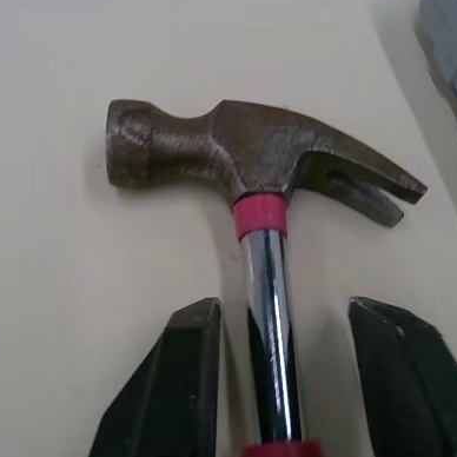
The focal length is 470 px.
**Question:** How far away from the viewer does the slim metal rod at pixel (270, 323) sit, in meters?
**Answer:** 0.095 m.

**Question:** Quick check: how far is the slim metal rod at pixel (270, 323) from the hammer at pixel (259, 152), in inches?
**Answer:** 1.6 in.

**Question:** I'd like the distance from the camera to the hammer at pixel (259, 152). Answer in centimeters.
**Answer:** 10.7 cm.

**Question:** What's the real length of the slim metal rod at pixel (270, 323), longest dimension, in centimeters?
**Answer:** 4.3 cm.

